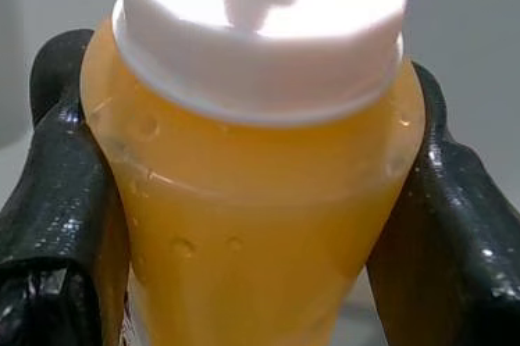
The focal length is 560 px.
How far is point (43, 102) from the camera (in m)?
0.080
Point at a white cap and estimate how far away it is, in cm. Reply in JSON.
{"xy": [287, 49], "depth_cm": 5.7}
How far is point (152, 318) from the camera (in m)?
0.083
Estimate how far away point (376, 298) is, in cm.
8.2
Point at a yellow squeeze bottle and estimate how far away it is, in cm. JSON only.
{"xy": [252, 93], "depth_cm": 5.9}
